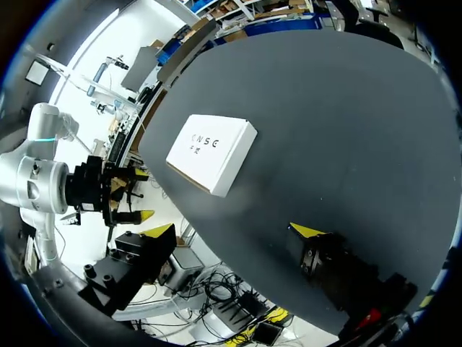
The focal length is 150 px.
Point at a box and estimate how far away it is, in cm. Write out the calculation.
Location: (212, 153)
Edges: (193, 182), (226, 117)
Size in the image = √((226 − 193)² + (182 − 117)²) = 73 px
Physical size ≈ 13.7 cm
Distance = focal length × physical size ÷ size in the image = 150 × 13.7 ÷ 73 = 28.2 cm
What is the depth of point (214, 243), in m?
0.258
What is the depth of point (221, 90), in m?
0.404
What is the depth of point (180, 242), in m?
1.253
